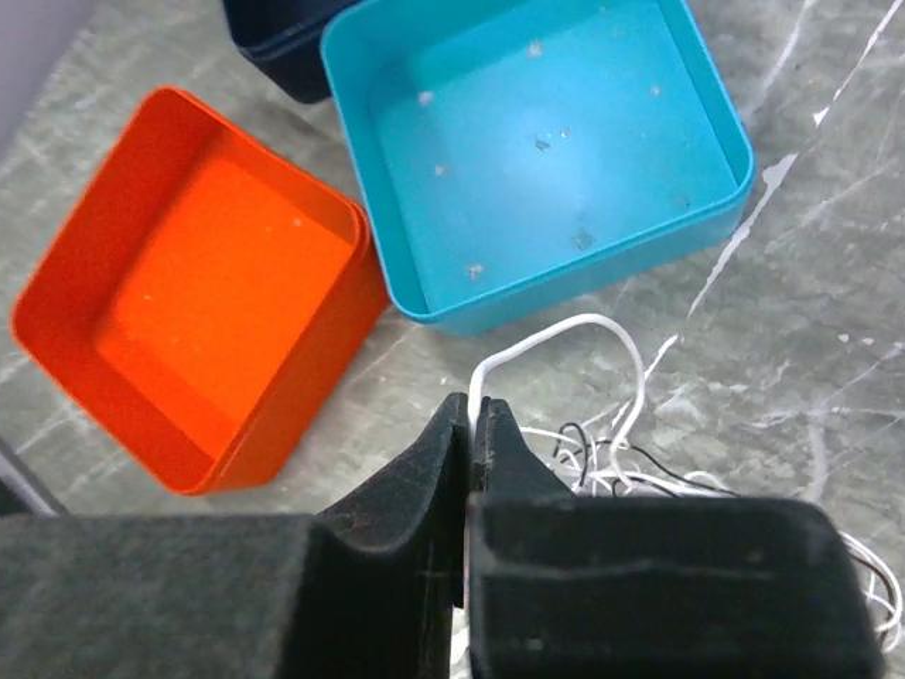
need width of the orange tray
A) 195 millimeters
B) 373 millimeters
A
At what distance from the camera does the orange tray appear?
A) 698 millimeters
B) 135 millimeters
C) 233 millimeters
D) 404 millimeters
D
